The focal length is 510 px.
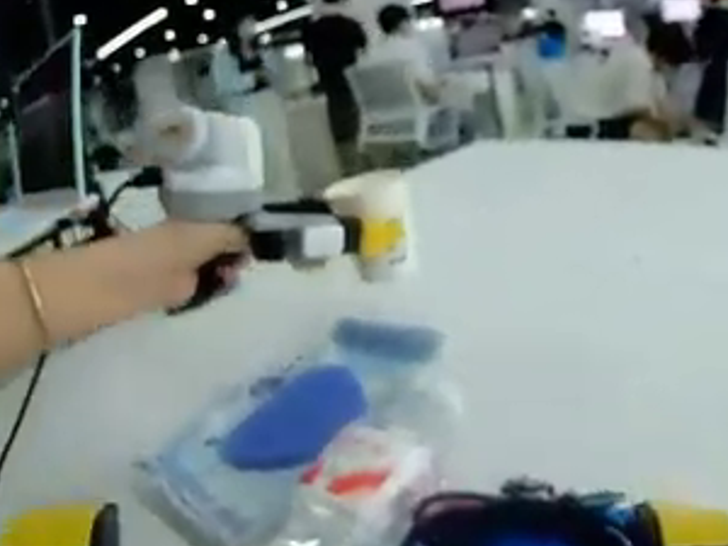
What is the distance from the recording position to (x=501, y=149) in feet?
3.467

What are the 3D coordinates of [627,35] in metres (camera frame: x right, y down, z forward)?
(1.658, -1.524, 2.713)

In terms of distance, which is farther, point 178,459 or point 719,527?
point 178,459

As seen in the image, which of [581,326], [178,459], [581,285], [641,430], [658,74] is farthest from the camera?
[658,74]

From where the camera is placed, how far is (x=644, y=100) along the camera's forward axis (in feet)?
6.799

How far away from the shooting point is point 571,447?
0.271 meters

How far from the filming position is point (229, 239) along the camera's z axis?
33.0 centimetres

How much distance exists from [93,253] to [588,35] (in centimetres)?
331.5

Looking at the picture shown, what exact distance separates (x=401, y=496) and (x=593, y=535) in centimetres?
9.1

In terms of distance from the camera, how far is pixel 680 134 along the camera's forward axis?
192.8 cm

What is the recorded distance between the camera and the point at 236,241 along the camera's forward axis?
33.3 cm

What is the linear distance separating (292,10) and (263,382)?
5119 millimetres

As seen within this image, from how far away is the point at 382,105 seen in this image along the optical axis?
292.8 centimetres

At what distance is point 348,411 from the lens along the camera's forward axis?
1.103 feet

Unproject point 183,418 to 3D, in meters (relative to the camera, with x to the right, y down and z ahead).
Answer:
(-0.144, 0.115, 0.379)

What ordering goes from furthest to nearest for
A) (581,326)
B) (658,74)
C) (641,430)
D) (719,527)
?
(658,74) > (581,326) > (641,430) > (719,527)

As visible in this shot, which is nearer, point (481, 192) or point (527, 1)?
point (481, 192)

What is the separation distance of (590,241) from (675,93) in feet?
6.338

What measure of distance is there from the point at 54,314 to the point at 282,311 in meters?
0.279

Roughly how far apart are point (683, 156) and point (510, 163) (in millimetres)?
334

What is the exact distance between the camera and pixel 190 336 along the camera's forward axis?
20.24 inches

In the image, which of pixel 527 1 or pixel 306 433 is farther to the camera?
pixel 527 1

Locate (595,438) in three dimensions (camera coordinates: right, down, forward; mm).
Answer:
(137, 97, 272)
